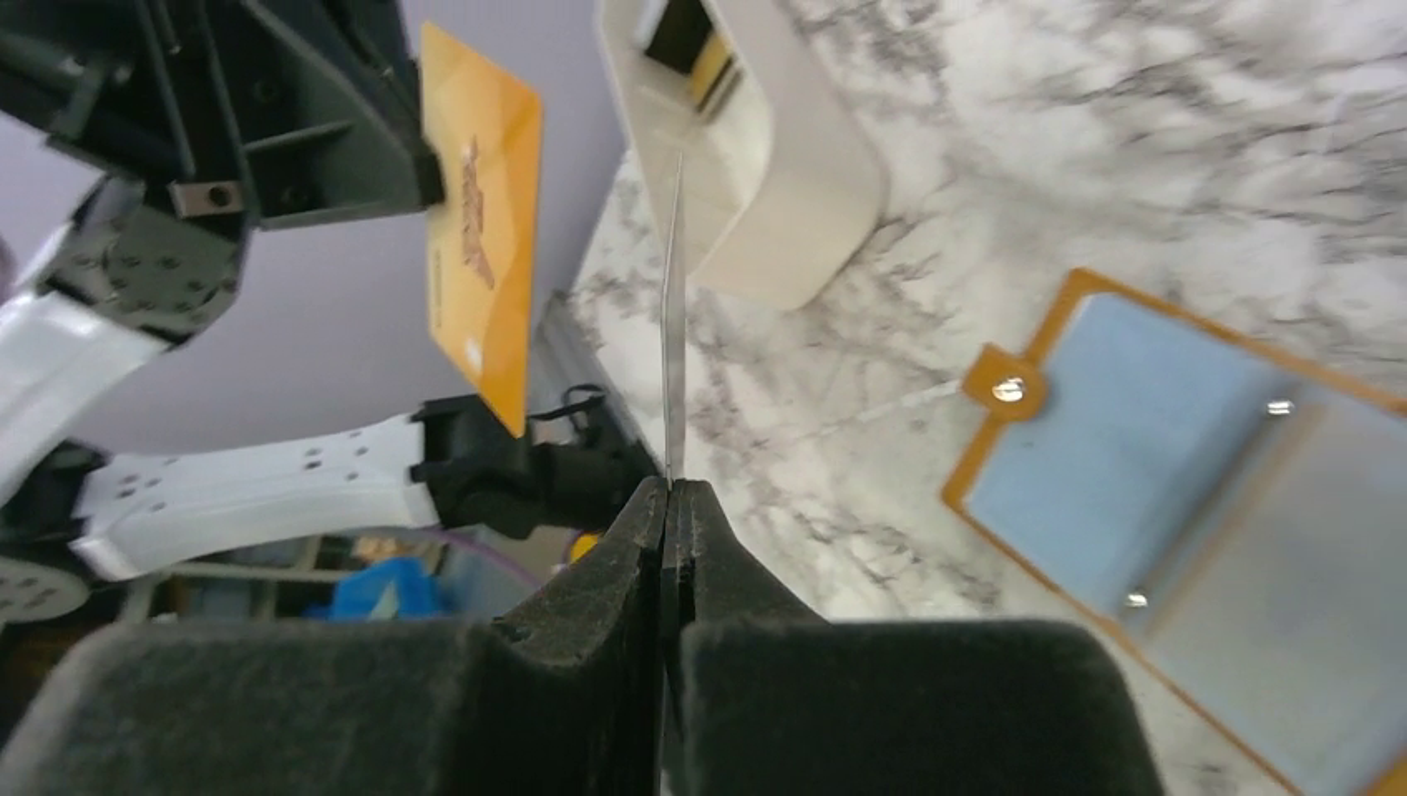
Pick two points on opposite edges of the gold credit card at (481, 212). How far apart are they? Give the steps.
True size ~ 8.0 cm
Opposite edges: (481, 57), (481, 397)
Size in the image = 397 - 57 = 340 px
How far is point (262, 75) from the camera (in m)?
0.203
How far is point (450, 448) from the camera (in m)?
0.463
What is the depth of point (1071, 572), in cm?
24.3
